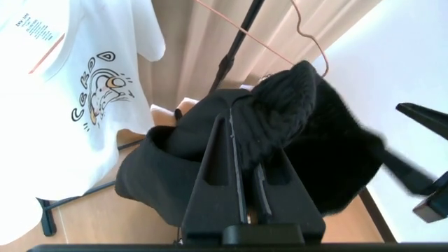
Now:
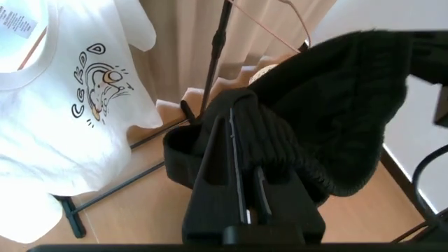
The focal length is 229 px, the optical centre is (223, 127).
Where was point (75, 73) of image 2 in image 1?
[81, 77]
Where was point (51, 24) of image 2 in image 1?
[70, 31]
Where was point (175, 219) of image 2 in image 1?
[151, 228]
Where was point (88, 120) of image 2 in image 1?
[85, 124]
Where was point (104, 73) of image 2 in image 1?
[108, 78]
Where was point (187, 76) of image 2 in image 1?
[187, 87]
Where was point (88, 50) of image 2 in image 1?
[98, 56]
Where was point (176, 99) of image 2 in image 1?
[171, 107]
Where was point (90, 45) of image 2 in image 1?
[101, 52]
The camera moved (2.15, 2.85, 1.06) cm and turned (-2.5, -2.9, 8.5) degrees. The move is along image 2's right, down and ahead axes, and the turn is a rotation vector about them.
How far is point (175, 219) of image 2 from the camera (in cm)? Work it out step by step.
Match in image 1: (151, 228)
Lens distortion: small
With the camera's turn undone = (151, 228) rotated by (2.5, 2.9, -8.5) degrees = (179, 223)
Disparity in x = 179 − 175 = 4 px, too small to triangulate
Depth by eye ≈ 116.3 cm
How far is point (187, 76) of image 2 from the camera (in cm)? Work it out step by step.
Match in image 1: (187, 87)
Lens distortion: small
With the camera's turn undone = (187, 87) rotated by (2.5, 2.9, -8.5) degrees = (192, 82)
Disparity in y = 82 − 76 = 6 px, too small to triangulate
Depth by eye ≈ 118.4 cm
